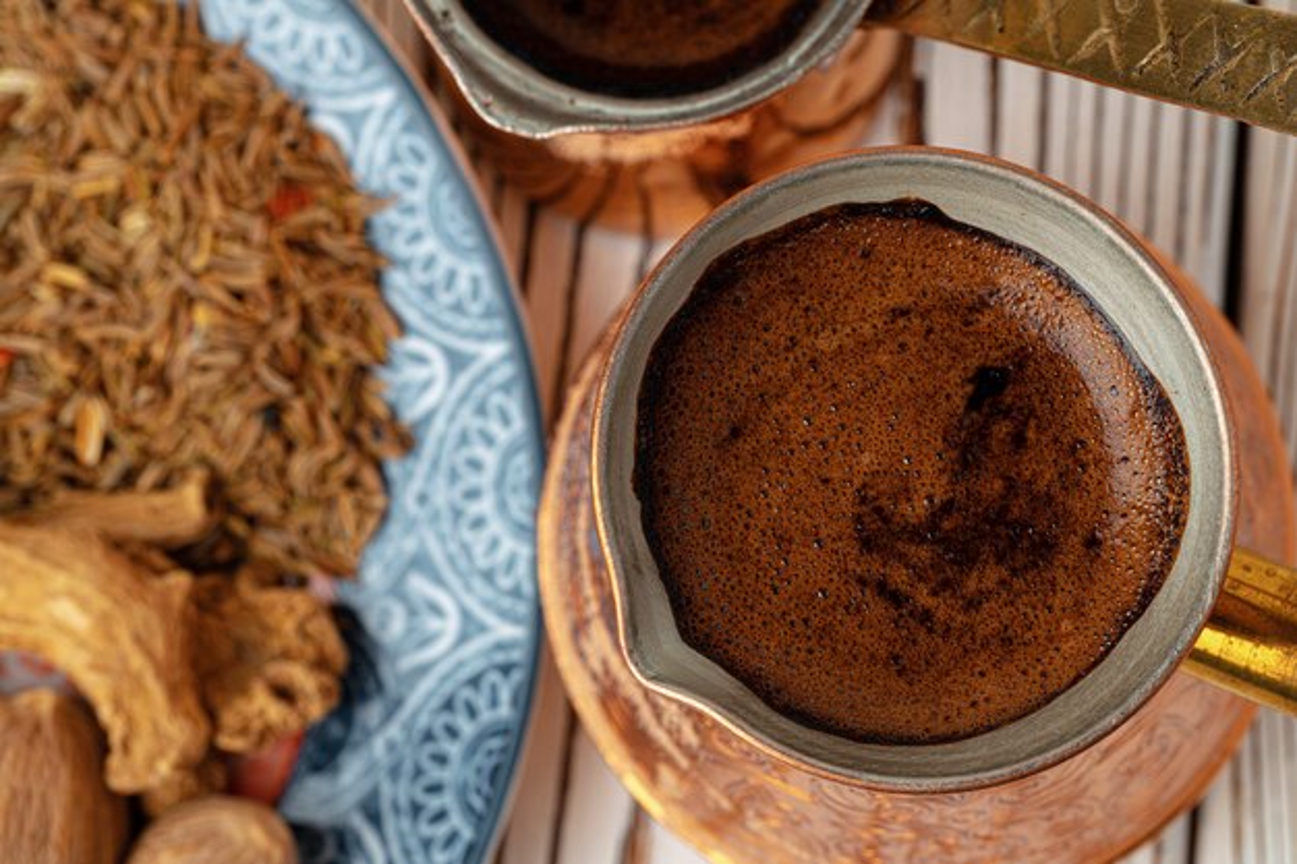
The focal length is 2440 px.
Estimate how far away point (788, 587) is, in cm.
26.4
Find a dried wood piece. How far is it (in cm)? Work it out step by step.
Location: (131, 514)
Edge pixels: (13, 519), (210, 512)
Size in pixels = √((210 − 13)² + (519 − 512)²) = 197 px
Actual size ≈ 2.7 cm
Depth = focal length × actual size ÷ size in pixels = 2440 × 2.7 ÷ 197 = 33.4 cm
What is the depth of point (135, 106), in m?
0.335
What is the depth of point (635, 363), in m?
0.257
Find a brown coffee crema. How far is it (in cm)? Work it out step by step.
Location: (904, 475)
Edge pixels: (672, 322), (1132, 620)
Size in pixels = √((1132 − 672)² + (620 − 322)²) = 548 px
Actual size ≈ 5.9 cm
Depth = focal length × actual size ÷ size in pixels = 2440 × 5.9 ÷ 548 = 26.3 cm
